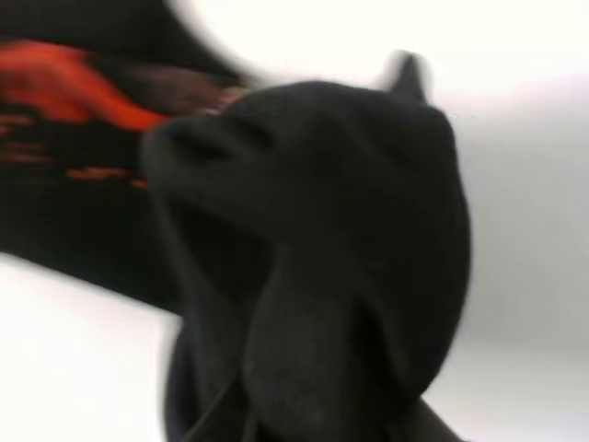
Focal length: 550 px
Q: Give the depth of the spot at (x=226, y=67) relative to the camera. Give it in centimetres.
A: 27.4
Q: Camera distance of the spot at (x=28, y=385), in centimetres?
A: 36.1
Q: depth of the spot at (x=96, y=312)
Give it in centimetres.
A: 33.2
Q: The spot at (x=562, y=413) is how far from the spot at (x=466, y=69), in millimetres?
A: 169
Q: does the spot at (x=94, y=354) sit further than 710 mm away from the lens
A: Nope
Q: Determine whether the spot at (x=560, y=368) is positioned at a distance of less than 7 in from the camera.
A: Nope
